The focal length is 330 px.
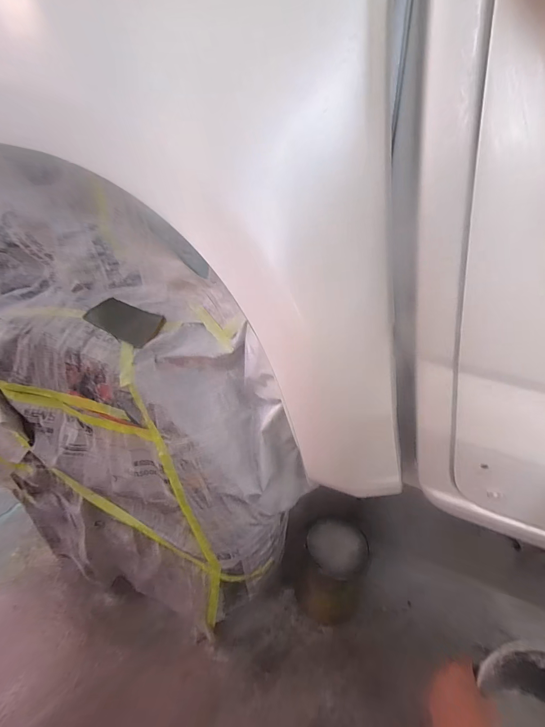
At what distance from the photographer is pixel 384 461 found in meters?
0.477

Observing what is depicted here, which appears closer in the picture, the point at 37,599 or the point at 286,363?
the point at 286,363

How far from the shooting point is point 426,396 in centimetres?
42.4

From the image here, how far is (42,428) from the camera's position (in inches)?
26.06

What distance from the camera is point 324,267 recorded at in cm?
36.7

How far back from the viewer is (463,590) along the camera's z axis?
0.895 meters

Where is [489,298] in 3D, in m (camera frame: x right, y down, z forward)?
(0.230, -0.069, 0.347)

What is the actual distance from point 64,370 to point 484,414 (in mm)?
636

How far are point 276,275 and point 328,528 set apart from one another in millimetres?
708

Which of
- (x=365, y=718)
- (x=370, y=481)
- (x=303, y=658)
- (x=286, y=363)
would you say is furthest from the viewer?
(x=303, y=658)

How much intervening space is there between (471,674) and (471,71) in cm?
73.8

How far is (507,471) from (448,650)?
0.695 m

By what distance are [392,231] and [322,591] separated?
776 mm

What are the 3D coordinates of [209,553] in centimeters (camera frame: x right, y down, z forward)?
(-12.0, 36.1, 62.7)

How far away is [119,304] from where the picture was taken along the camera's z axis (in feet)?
1.867

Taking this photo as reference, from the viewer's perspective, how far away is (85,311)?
554 mm

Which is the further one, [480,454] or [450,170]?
[480,454]

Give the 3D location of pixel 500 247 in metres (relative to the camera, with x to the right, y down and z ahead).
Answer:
(0.222, -0.113, 0.320)

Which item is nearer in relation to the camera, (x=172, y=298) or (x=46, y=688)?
(x=172, y=298)

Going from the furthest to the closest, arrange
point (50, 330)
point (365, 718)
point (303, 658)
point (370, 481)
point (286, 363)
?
1. point (303, 658)
2. point (365, 718)
3. point (50, 330)
4. point (370, 481)
5. point (286, 363)

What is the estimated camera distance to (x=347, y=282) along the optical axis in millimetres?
377

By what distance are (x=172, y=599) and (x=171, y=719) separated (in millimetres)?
207

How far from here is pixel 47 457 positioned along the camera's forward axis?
68.1 cm
